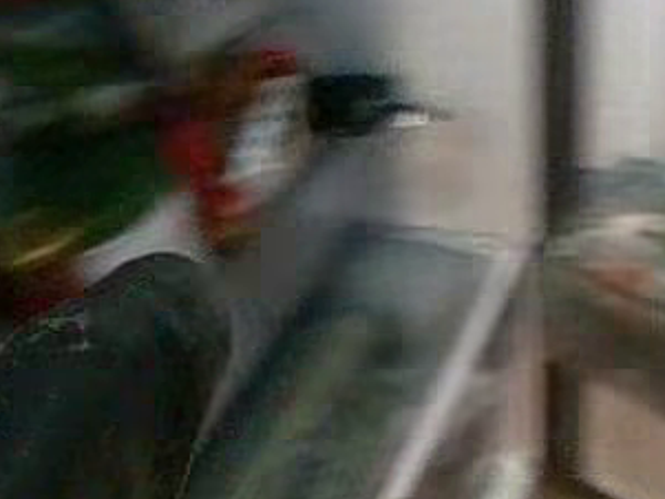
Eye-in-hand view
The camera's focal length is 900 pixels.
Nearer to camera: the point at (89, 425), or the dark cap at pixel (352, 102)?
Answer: The point at (89, 425) is nearer the lens.
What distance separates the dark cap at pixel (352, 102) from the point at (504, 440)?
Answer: About 0.358 metres.
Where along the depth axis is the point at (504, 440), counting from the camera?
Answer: The point at (504, 440) sits about 0.778 metres away.
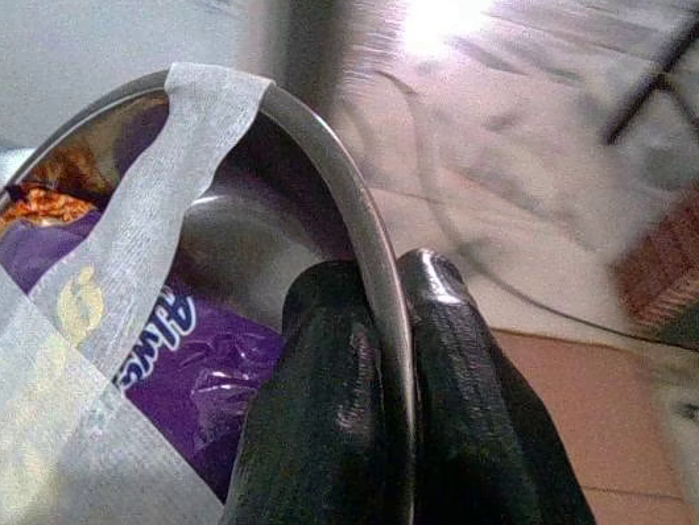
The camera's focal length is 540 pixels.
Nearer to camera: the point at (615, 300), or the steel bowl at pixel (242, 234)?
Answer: The steel bowl at pixel (242, 234) is nearer the lens.
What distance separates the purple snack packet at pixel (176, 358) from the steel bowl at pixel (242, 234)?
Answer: About 0.049 metres.
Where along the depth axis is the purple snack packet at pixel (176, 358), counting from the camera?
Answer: The purple snack packet at pixel (176, 358) sits about 0.100 metres away.
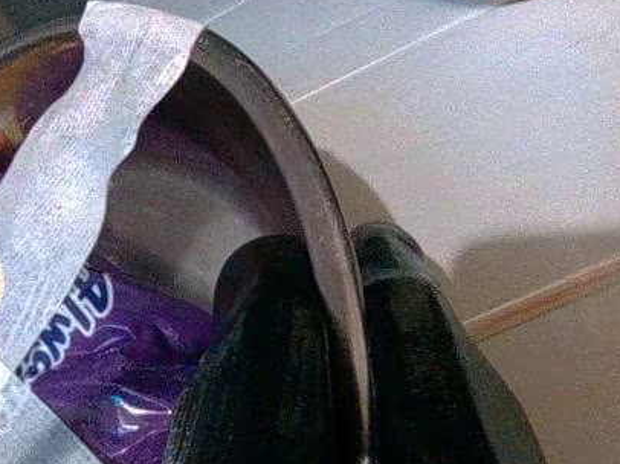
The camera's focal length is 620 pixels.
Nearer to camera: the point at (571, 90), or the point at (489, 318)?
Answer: The point at (489, 318) is nearer the lens.
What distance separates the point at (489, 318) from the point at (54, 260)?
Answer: About 0.080 metres.
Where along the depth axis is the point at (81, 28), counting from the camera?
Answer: The point at (81, 28) sits about 0.120 metres away.
